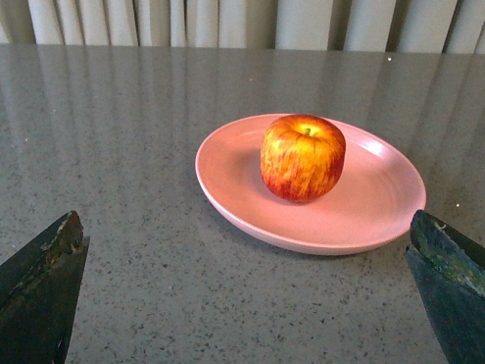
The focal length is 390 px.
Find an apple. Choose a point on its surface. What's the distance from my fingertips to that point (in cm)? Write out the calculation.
Where the fingertips would meet: pixel (238, 216), depth ≈ 10.2 cm
Apple: pixel (303, 156), depth ≈ 29.8 cm
Ahead = object depth - fingertip depth = 29.8 - 10.2 = 19.6 cm
Right of the fingertips ≈ 6.6 cm
Down from the fingertips ≈ -0.4 cm
Distance = √(ahead² + right² + down²) = √(19.6² + 6.6² + (-0.4)²) = 20.7 cm
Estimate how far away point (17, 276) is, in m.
0.073
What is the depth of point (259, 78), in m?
0.609
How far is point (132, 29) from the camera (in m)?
0.725
